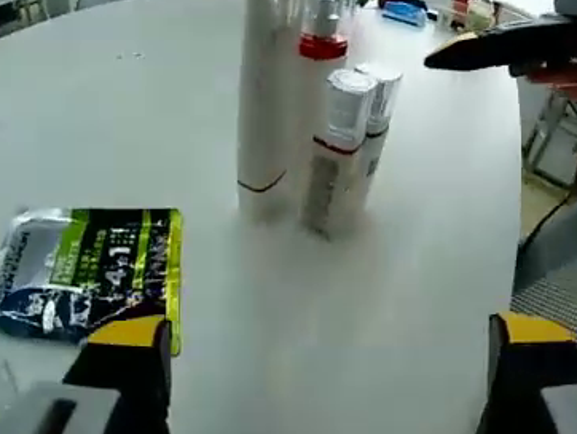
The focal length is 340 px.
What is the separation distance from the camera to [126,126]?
1.109 feet

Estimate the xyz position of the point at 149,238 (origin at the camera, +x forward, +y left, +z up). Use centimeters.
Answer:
(23.7, 10.4, -1.8)

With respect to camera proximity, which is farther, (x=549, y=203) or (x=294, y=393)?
(x=549, y=203)

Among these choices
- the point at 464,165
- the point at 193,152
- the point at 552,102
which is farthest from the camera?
the point at 552,102

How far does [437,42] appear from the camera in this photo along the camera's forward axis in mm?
822

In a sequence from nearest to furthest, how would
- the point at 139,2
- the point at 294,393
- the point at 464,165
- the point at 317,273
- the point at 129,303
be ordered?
the point at 294,393 → the point at 129,303 → the point at 317,273 → the point at 464,165 → the point at 139,2

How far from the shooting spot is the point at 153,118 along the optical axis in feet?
1.16

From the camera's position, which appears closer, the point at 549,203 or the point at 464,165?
the point at 464,165

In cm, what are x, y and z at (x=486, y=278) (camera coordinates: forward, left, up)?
(24.0, -16.0, -5.6)

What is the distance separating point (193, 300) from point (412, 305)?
0.486 feet

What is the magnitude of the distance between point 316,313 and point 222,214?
109 mm

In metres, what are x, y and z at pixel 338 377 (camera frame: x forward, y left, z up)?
(0.183, -0.027, -0.096)

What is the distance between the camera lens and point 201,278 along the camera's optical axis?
8.79 inches

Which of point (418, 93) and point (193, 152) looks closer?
point (193, 152)

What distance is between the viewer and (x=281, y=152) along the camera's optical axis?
0.756 feet

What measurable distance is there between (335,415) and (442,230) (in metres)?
0.19

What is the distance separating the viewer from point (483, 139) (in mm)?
409

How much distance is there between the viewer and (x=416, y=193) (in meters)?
0.31

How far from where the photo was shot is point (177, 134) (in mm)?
337

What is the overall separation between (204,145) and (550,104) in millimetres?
2289

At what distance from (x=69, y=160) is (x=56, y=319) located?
178 mm

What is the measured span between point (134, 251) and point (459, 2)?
1.42 metres

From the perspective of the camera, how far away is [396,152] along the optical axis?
1.172ft
